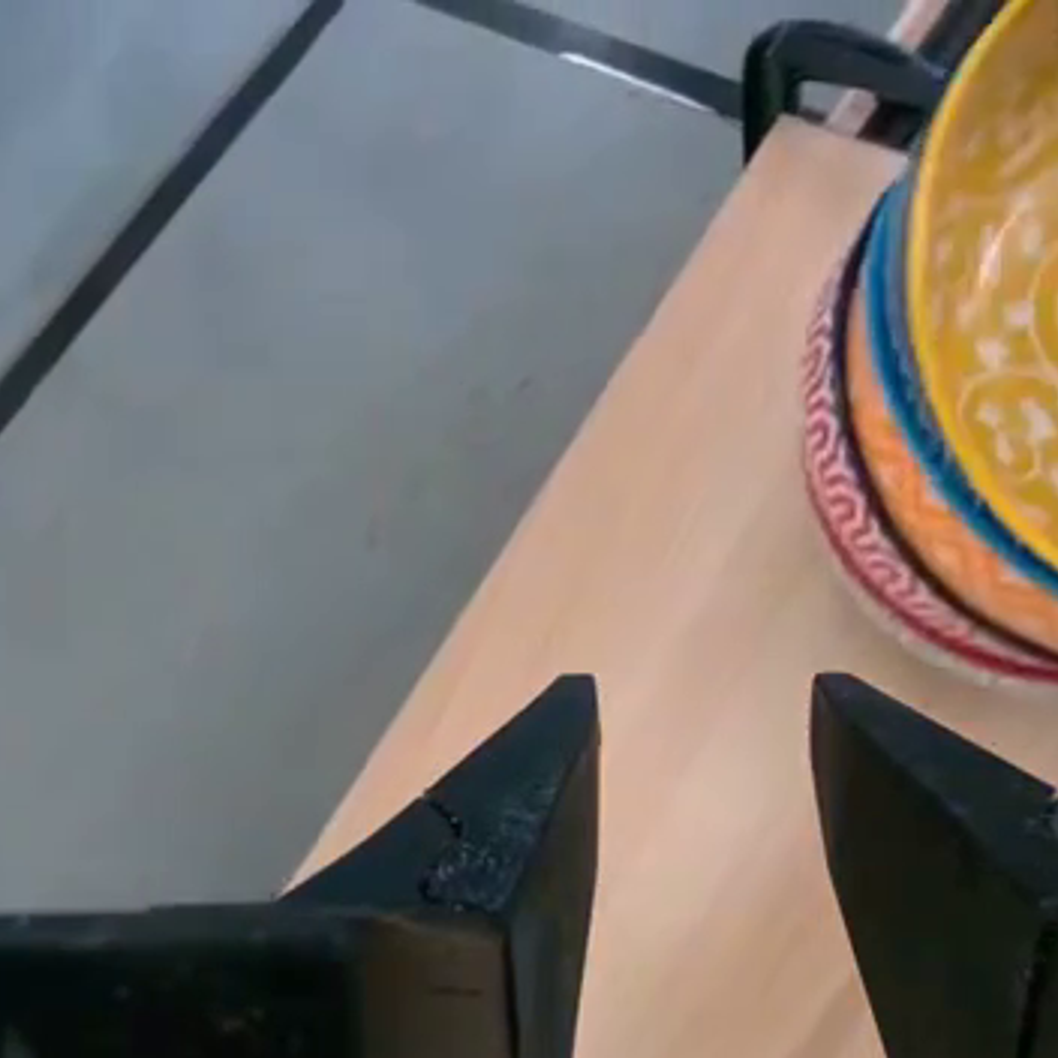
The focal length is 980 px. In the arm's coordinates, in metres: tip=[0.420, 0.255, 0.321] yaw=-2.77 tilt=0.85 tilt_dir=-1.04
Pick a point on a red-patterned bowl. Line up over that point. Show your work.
Red-patterned bowl: at (852, 494)
Going straight down, the gripper lands at: (764, 912)
Offset right in the picture ~ 0.026 m
Offset up in the picture ~ 0.068 m
Picture right, in the arm's axes = (cos(yaw), sin(yaw)) = (cos(-2.77), sin(-2.77)) = (-0.932, -0.363)
Picture up, in the arm's axes = (-sin(yaw), cos(yaw)) = (0.363, -0.932)
Move = offset right * picture right + offset up * picture up = 0.026 * (-0.932, -0.363) + 0.068 * (0.363, -0.932) = (0.000, -0.073) m
New position = tip + move = (0.420, 0.255) + (0.000, -0.073) = (0.420, 0.182) m
Distance to move = sqrt(0.000**2 + (-0.073)**2) = 0.073 m
Lined up already (within 0.02 m)? 0.073 >= 0.02, so no
